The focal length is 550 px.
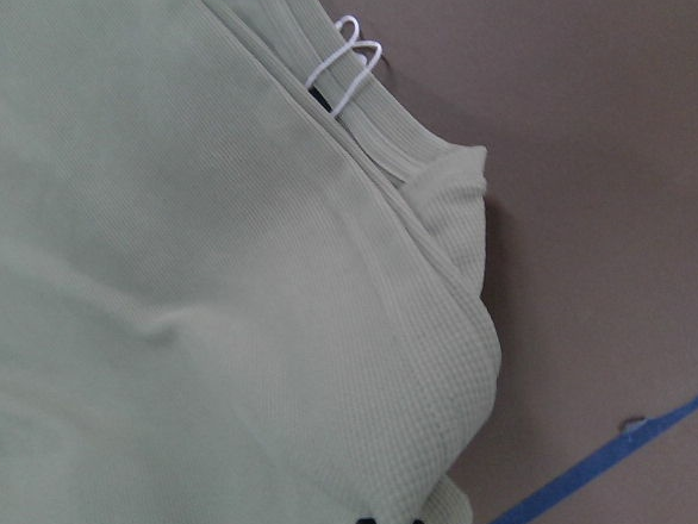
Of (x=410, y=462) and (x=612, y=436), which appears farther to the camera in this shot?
(x=612, y=436)

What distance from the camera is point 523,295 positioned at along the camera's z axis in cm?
26.3

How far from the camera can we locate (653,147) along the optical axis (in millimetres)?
245

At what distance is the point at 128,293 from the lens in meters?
0.29

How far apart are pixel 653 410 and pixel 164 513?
0.807 feet

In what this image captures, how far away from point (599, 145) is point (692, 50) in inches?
2.15

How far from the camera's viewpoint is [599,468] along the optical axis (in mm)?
258

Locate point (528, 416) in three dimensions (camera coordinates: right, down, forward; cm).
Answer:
(8.6, 7.4, 26.5)

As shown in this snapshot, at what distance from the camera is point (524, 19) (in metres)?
0.25

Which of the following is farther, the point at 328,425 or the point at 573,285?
the point at 573,285

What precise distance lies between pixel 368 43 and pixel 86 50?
0.15 m

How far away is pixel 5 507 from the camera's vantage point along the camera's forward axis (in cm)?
31.5

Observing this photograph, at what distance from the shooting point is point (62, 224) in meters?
0.30

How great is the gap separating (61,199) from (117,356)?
91mm

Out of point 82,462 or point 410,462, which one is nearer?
point 410,462

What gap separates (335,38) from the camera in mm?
270

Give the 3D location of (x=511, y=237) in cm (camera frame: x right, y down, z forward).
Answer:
(7.7, -1.2, 26.2)

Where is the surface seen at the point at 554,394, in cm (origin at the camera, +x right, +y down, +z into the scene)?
(9.7, 6.3, 26.2)

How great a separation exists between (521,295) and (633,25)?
0.428ft

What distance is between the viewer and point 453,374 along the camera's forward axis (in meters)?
0.18

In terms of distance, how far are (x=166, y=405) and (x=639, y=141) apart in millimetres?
264

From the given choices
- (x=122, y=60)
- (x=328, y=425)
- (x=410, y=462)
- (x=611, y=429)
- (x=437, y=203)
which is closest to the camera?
(x=410, y=462)

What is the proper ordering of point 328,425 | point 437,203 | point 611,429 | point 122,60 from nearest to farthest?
point 328,425 < point 437,203 < point 611,429 < point 122,60
